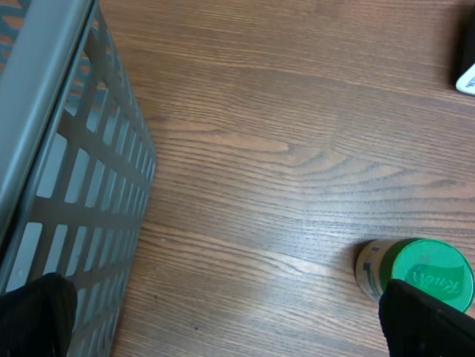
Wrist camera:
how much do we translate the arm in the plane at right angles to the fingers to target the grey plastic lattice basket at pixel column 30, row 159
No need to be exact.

5cm left / 4cm up

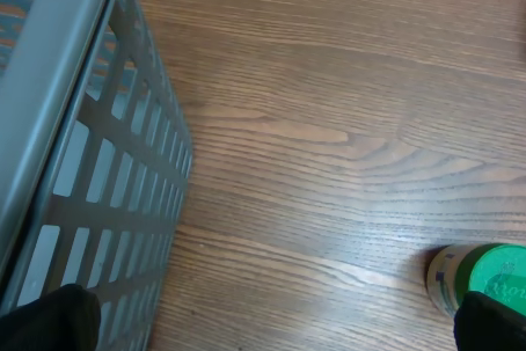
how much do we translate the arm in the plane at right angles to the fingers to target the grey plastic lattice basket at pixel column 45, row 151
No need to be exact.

5cm left / 4cm up

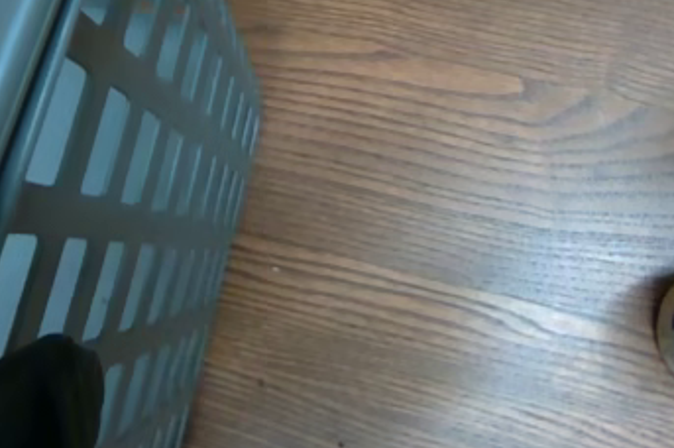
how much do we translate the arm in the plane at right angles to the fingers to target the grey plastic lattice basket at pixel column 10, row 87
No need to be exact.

5cm left / 4cm up

